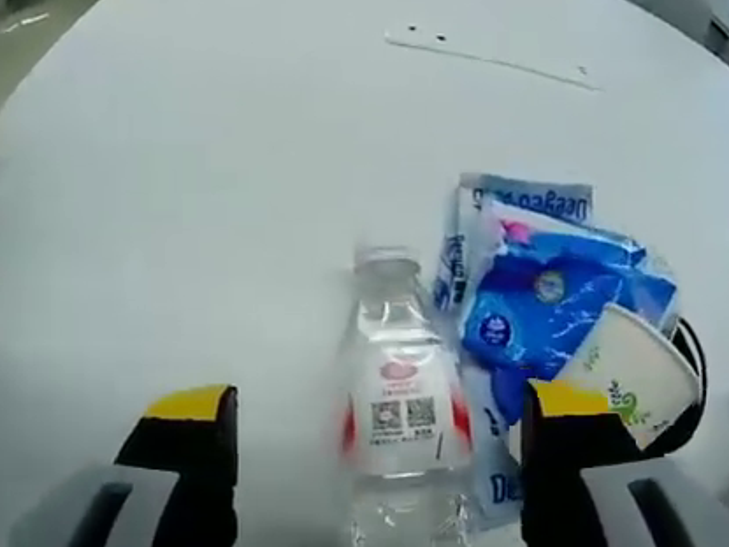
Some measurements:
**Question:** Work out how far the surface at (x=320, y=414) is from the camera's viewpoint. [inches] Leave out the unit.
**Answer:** 7.3

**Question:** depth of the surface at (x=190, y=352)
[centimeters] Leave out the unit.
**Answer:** 18.9

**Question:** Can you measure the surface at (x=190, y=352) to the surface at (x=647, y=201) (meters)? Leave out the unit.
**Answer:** 0.398

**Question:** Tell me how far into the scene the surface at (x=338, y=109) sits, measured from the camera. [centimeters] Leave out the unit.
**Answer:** 27.6

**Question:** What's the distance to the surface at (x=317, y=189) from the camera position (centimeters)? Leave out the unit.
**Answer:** 24.2

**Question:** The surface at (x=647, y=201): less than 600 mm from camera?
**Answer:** yep

